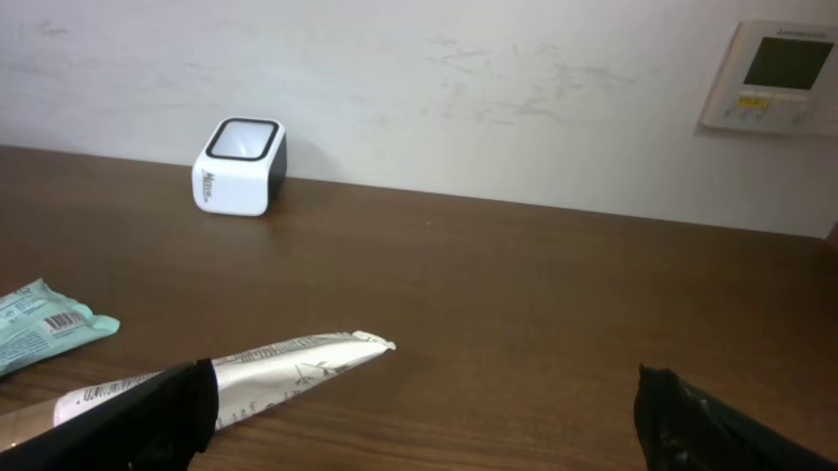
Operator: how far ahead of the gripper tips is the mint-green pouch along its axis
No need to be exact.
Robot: 17 centimetres
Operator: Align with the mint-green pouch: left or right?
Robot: left
